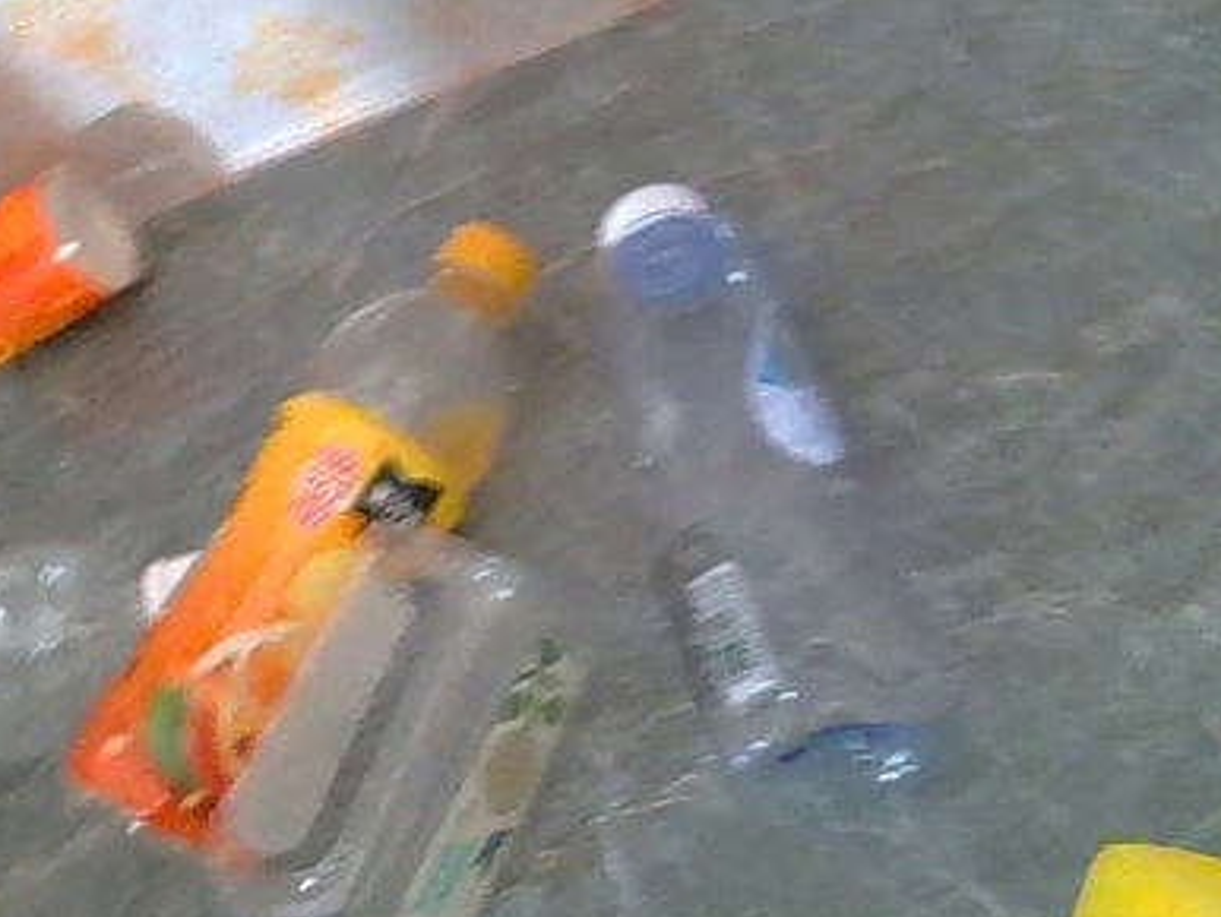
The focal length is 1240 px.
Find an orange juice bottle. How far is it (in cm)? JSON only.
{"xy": [393, 425], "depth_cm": 34.9}
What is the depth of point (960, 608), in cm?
29.9
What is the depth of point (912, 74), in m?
0.401
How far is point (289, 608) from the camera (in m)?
0.330
